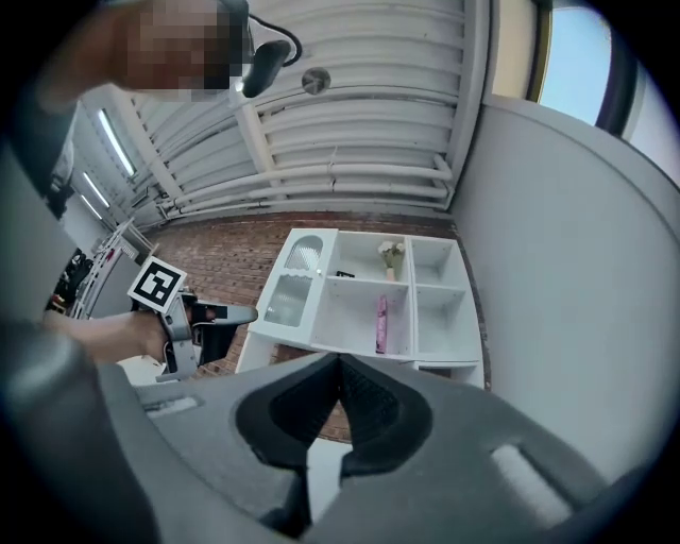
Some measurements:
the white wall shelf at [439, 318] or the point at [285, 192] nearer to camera The white wall shelf at [439, 318]
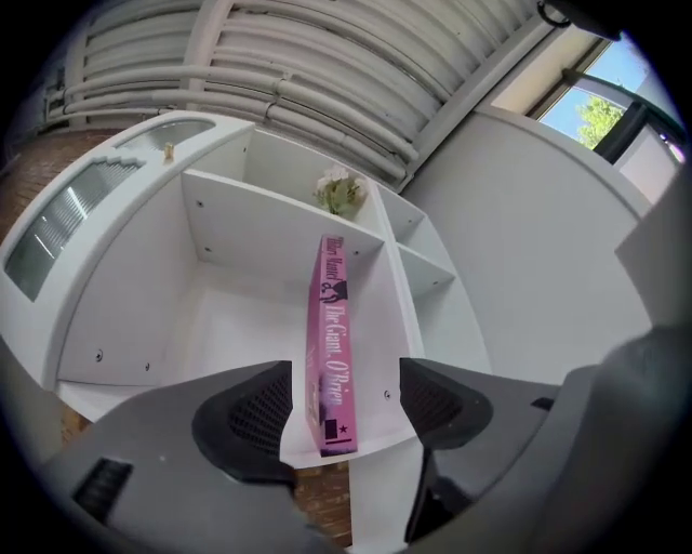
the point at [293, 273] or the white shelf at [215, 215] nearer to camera The white shelf at [215, 215]
